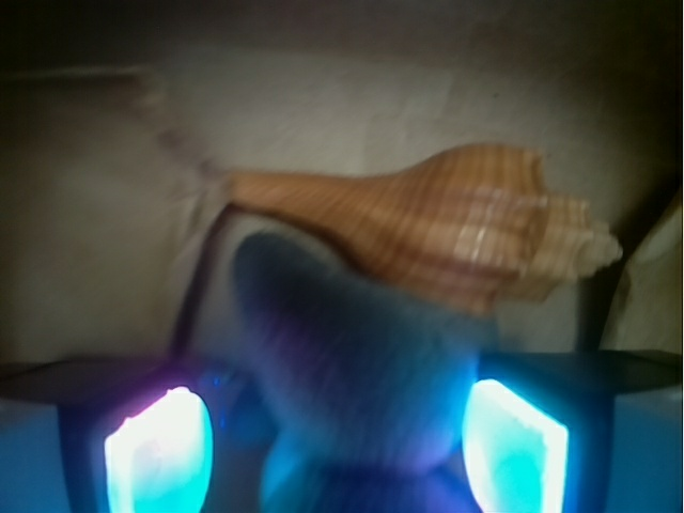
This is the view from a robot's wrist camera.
Point (203, 305) is at a depth of 7.4 cm.
Point (603, 21) has a depth from the camera of 6.9 cm.
The photo places point (422, 181) at a depth of 6.0 cm.
Measured from the camera, point (271, 186) is 6.9 cm away.
Measured from the camera, the closer of point (608, 221) and point (372, 201) is point (372, 201).
From the viewpoint of this photo, point (108, 277) is 6.8 cm away.
From point (603, 21) to point (203, 305) it is 10.8 cm.
Measured point to point, point (608, 221) and point (372, 201) are 7.4 cm apart.
